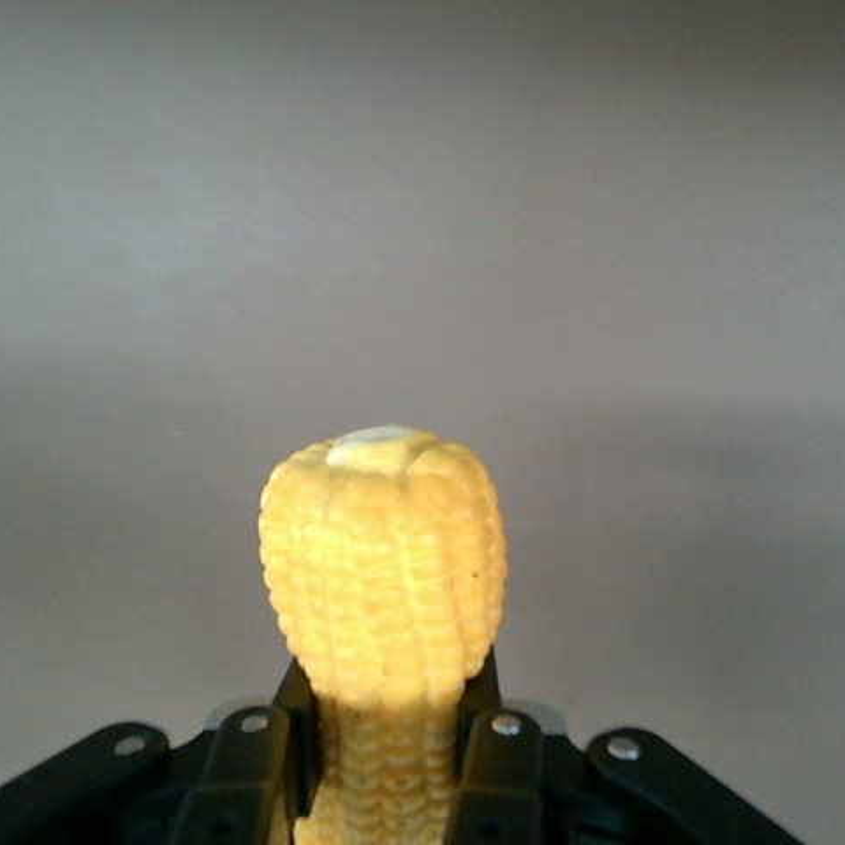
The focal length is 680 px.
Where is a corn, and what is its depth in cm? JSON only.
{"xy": [381, 532], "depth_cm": 11.9}
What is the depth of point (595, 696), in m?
0.397
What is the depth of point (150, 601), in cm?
40.2
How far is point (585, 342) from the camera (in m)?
0.364
